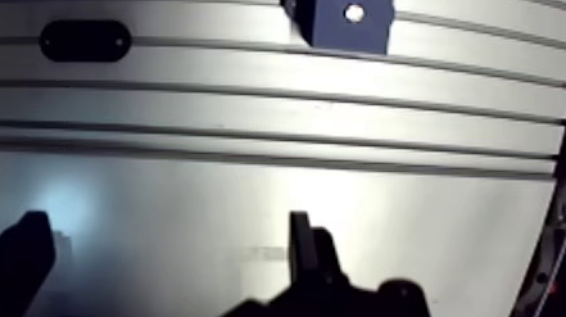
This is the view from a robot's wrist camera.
**Is the spot at pixel [254, 23] nearer than 30 centimetres to the camera or not?
A: Yes
B: No**
B

**the depth at the spot at pixel [114, 313]?
A: 37.1 centimetres
B: 60.9 centimetres
C: 99.9 centimetres**
B

**Looking at this photo, what's the depth of the spot at pixel [218, 7]?
A: 25.5 centimetres
B: 49.8 centimetres**
B

**From this vantage point, how far off is the spot at pixel [276, 14]?
A: 50.6 centimetres
B: 86.6 centimetres
C: 17.3 centimetres
D: 29.6 centimetres**
A

**is the spot at pixel [388, 170] closer than 70 centimetres to the camera
A: No
B: Yes**
B

**How much distance separates the camera from the spot at pixel [266, 1]?
A: 34.2 centimetres
B: 50.6 centimetres**
B

